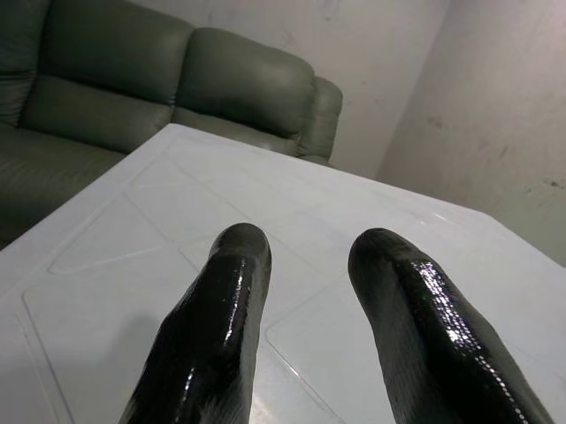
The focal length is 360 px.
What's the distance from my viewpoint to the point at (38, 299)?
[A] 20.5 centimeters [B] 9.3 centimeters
[A] 20.5 centimeters
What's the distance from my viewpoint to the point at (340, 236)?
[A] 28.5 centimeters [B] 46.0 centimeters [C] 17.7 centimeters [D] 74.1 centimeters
[B] 46.0 centimeters
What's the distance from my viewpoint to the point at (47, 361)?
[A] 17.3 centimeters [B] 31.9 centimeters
[A] 17.3 centimeters
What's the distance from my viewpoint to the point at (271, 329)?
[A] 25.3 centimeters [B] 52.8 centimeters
[A] 25.3 centimeters
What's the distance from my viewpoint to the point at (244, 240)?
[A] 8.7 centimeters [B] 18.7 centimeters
[A] 8.7 centimeters
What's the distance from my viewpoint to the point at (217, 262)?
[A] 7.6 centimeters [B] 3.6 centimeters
[A] 7.6 centimeters
